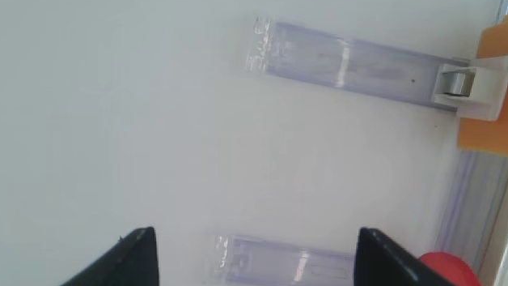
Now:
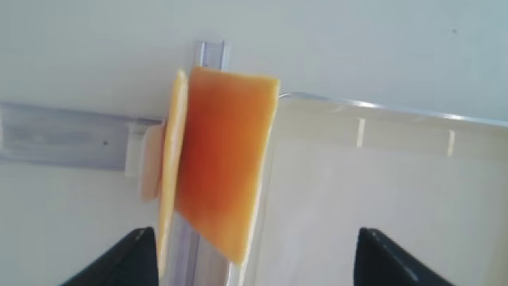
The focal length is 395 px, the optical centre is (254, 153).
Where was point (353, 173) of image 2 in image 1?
out of view
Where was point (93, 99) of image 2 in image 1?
[411, 40]
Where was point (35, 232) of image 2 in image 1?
[345, 153]
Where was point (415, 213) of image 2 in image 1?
out of view
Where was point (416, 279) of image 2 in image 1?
on the gripper
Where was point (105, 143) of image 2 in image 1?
[413, 80]
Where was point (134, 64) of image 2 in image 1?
[449, 11]
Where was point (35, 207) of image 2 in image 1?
[349, 130]
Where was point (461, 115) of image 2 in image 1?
out of view
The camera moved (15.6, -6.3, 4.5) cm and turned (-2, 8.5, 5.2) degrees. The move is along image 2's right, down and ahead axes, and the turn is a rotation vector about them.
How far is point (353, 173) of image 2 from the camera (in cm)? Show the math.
In image 1: out of view, so can't triangulate
Depth by eye: about 29.0 cm
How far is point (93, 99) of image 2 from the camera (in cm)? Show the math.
In image 1: (411, 40)
Lens distortion: small
With the camera's turn undone = (411, 40) rotated by (2, -8.5, -5.2) degrees = (337, 20)
Shift in x = 337 - 93 = 244 px
Pixels from centre = 337 - 254 = 83 px
Depth = (focal length * move right - pixels from centre * move ahead) / shift = (395 * 15.6 - 83 * 4.5) / 244 = (6162 - 373.5) / 244 = 5788.5 / 244 = 23.7 cm
